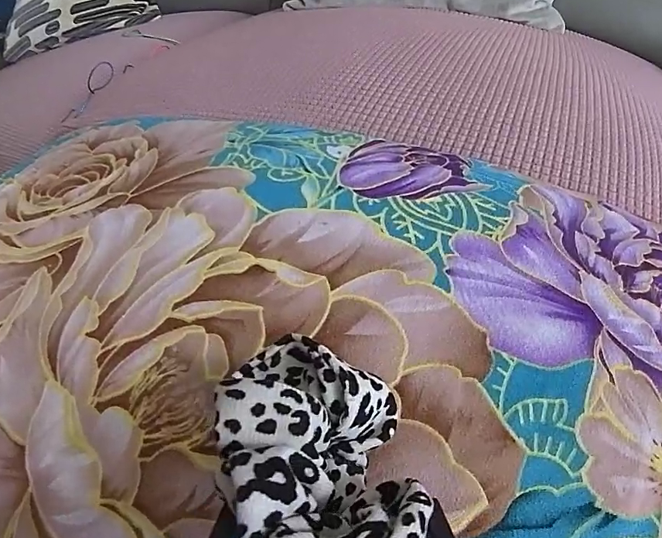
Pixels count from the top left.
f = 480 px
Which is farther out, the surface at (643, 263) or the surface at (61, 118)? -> the surface at (61, 118)
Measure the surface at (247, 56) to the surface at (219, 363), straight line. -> 40.9 cm
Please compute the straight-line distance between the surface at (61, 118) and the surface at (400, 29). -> 44.3 cm
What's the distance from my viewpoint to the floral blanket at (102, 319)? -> 19.3 cm
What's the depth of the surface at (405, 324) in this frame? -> 18.1 cm
